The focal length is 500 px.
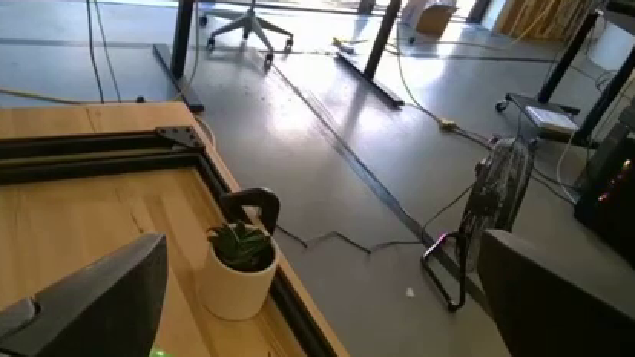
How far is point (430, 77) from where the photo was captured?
3.936m

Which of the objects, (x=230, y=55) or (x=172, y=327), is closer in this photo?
(x=172, y=327)

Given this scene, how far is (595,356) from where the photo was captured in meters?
0.076

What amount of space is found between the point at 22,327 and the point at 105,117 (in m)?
0.767

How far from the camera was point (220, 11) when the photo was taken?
355.3 centimetres

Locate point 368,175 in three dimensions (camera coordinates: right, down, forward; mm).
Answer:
(253, -16, 2520)

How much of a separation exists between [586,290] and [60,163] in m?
0.674

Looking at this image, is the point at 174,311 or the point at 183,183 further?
the point at 183,183

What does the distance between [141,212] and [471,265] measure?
1.688 m

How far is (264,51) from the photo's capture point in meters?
3.446

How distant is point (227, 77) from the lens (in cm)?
295.6

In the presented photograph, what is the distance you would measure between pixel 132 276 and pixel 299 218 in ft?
6.620

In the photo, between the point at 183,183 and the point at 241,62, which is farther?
the point at 241,62

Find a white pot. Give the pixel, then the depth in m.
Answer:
(236,264), 0.508 m

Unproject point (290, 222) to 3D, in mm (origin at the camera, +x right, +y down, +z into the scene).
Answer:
(-114, 182, 2048)

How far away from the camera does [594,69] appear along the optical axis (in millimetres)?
4697

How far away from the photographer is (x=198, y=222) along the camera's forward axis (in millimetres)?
635

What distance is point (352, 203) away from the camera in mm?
2281
